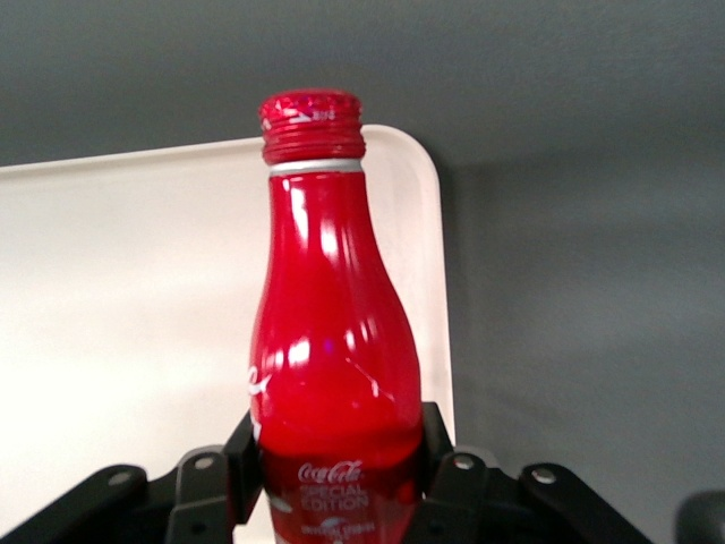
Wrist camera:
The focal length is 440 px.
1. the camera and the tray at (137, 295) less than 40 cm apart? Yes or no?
yes
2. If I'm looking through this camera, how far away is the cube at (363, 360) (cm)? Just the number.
no cube in this image
